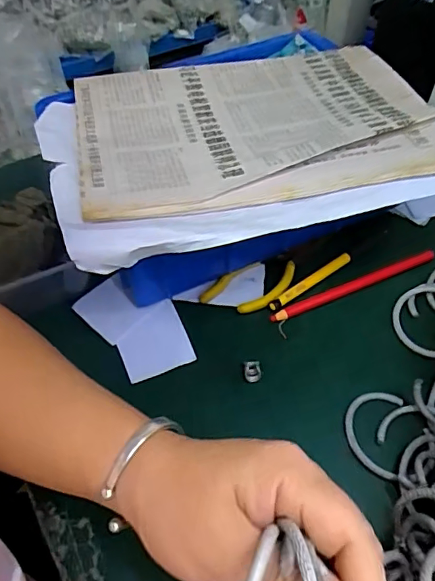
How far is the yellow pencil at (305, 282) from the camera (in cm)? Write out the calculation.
Opposite edges: (270, 308), (349, 255)
Physical size parallel to the image plane ~ 8.0 cm
Size in pixels = sqrt((349 - 270)**2 + (308 - 255)**2) = 95 px
Focal length ~ 500 px
Distance from the camera = focal length * physical size / size in pixels = 500 * 8.0 / 95 = 42.1 cm
